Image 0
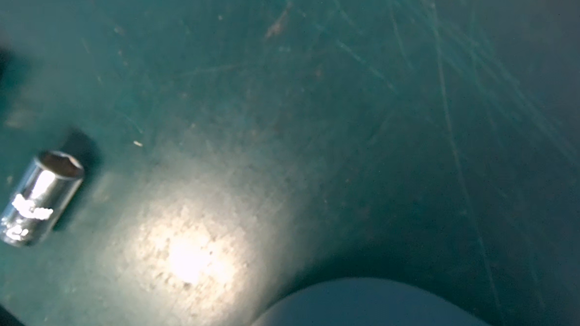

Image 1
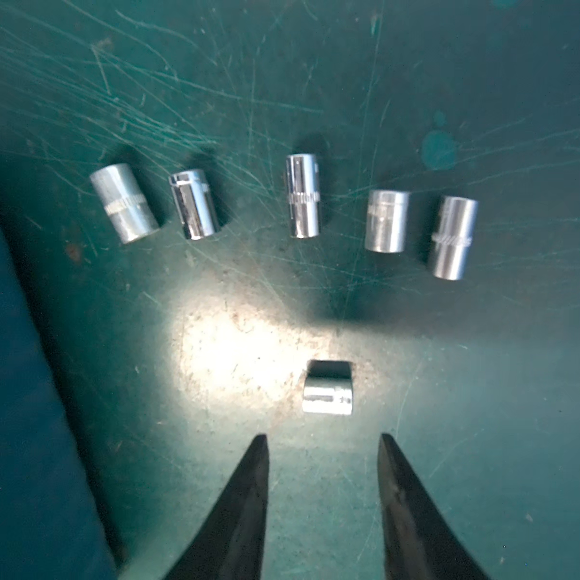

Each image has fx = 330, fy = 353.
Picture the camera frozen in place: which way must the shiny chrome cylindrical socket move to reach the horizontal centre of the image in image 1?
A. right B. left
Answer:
B
